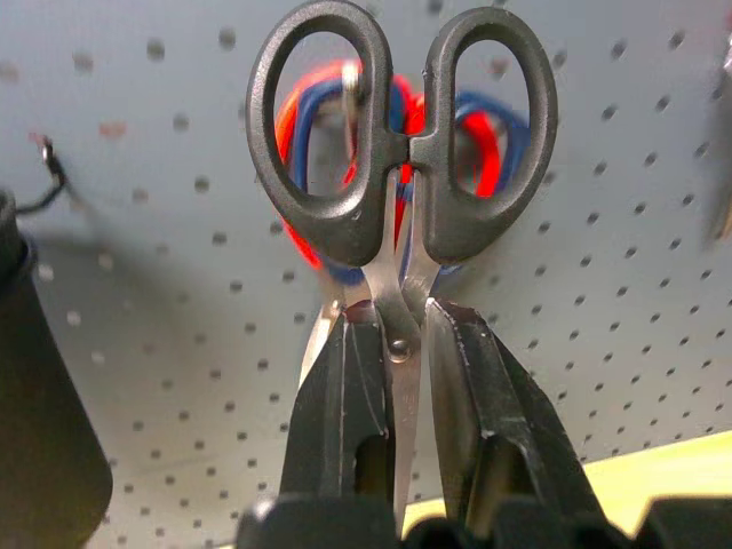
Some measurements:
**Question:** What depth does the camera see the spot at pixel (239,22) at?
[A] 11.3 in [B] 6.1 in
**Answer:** B

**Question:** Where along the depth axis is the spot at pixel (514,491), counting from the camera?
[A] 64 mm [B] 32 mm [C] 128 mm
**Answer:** A

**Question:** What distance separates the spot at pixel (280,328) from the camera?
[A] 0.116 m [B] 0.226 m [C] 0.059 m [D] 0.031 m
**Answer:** B

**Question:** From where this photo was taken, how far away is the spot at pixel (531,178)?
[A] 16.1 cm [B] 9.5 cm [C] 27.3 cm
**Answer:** B

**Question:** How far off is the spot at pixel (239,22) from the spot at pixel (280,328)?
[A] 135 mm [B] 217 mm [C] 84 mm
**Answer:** A

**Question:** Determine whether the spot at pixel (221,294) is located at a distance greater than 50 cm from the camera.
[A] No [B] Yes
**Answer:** A

